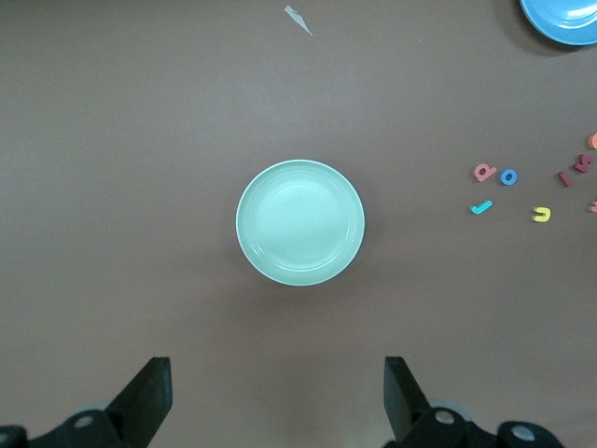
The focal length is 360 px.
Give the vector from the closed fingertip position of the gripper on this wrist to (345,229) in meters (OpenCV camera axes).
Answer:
(0.080, -0.061, 0.409)

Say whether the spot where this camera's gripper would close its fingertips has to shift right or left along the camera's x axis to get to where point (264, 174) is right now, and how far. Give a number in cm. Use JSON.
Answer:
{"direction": "left", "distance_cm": 4.5}

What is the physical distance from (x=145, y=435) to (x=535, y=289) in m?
0.664

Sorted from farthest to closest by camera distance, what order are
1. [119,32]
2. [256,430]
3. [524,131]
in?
[256,430] → [524,131] → [119,32]

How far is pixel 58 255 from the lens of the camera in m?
0.585

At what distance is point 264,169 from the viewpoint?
1.858 ft

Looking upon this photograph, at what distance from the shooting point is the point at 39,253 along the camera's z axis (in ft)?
1.917

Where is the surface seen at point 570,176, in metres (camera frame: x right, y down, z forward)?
(0.433, -0.082, 0.576)

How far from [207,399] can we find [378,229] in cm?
42.2

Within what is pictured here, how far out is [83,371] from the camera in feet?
2.040

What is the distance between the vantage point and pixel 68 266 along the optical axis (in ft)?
1.932

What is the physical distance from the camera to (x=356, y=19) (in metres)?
0.530

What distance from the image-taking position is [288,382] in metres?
0.632

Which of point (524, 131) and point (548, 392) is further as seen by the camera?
point (548, 392)

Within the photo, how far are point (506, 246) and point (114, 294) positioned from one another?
0.657 m

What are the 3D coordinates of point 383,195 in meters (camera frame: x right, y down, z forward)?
(0.131, -0.052, 0.577)

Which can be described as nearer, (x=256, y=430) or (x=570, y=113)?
(x=570, y=113)

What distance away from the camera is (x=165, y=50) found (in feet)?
1.750

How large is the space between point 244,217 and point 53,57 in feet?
1.207

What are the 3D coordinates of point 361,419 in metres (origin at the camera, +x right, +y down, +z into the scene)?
(0.108, 0.345, 0.648)

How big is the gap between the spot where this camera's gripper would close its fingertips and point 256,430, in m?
0.576

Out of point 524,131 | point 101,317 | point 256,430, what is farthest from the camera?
point 256,430

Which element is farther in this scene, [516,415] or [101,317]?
[516,415]

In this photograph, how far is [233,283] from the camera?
23.55 inches

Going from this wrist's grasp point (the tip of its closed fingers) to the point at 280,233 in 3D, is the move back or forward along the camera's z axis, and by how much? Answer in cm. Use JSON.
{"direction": "forward", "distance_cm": 41.5}

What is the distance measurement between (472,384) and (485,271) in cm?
20.8

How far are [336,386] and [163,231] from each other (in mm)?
397
